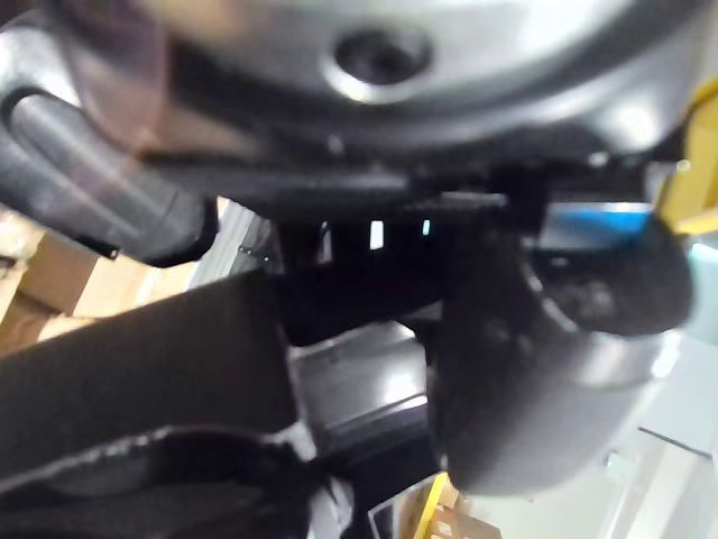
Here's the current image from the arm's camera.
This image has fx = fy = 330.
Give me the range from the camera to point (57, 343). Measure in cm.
7.1 centimeters.
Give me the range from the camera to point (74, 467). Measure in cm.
6.0 centimeters.
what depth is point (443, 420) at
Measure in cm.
7.1 centimeters.
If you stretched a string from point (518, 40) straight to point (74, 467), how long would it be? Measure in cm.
9.6 centimeters.
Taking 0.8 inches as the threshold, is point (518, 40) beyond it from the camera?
Yep.
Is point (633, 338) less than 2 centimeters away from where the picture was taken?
Nope.
